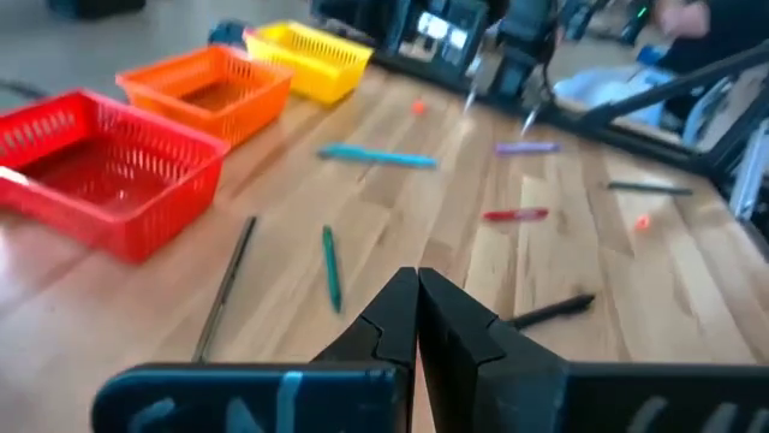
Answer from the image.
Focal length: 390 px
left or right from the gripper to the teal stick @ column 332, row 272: left
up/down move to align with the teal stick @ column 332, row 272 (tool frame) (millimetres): 90 down
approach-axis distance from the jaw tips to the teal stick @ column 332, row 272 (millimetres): 182
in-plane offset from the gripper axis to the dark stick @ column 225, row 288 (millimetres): 127 to the left, 86 down
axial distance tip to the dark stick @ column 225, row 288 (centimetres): 14.8
